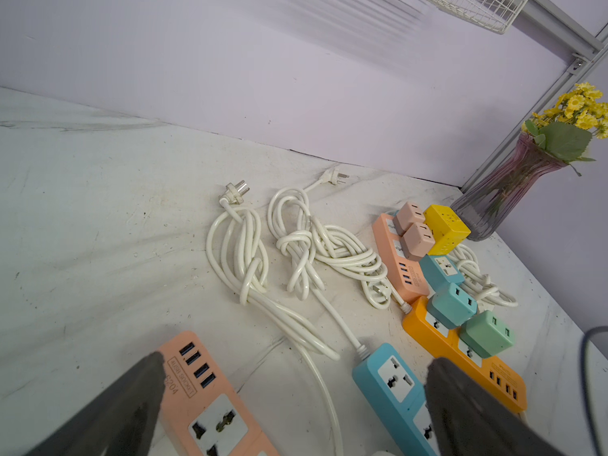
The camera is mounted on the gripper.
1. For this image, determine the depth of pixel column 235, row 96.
About 48.4cm
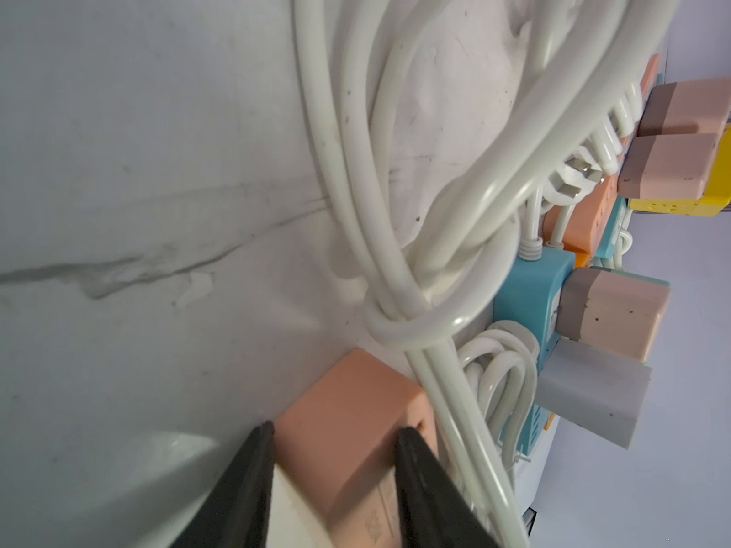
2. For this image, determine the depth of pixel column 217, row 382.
About 8.2cm
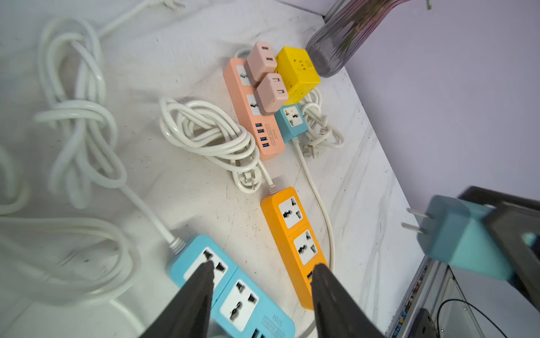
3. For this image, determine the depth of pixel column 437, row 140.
About 47.8cm
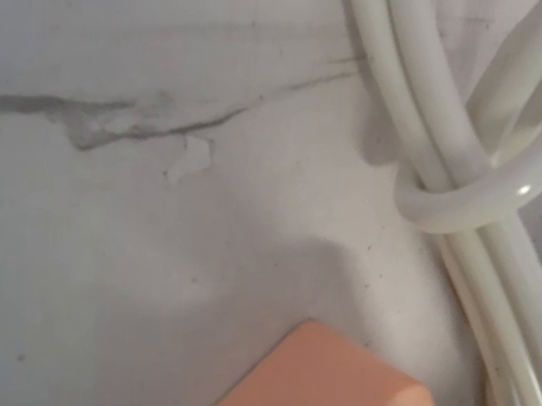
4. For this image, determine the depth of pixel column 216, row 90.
About 8.8cm
